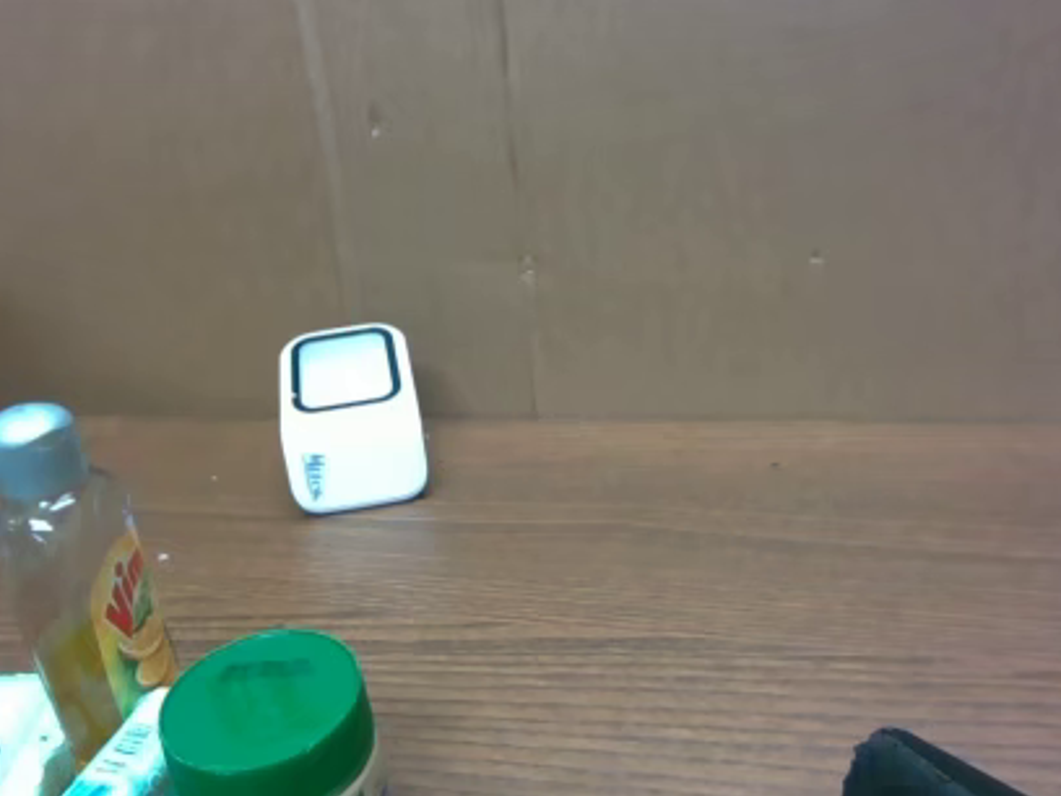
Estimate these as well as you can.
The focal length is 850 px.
End to end, the yellow bottle spans about 12.7 cm.
Of the yellow bottle and the jar, the lower depth value goes to the jar.
